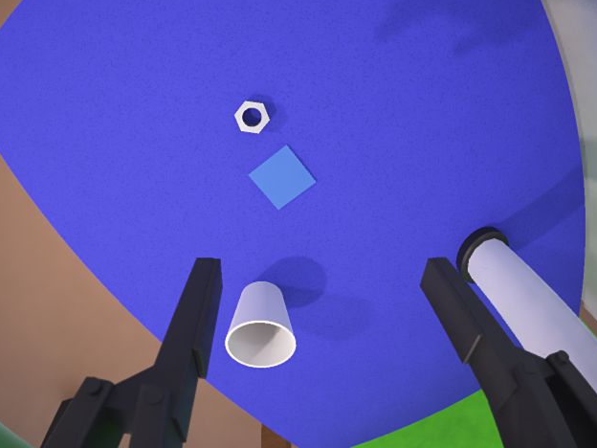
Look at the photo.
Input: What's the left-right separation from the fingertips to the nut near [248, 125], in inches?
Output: Estimate: 1.7 inches left.
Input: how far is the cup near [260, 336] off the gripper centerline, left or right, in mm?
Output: That's 31 millimetres left.
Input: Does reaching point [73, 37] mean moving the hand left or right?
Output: My answer: left.
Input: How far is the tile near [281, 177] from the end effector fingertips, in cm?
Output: Around 26.2 centimetres to the tile near [281, 177].
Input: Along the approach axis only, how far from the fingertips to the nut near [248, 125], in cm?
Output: 24.6 centimetres forward.
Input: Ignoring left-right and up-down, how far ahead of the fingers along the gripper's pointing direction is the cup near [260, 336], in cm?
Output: It's 21.0 centimetres.
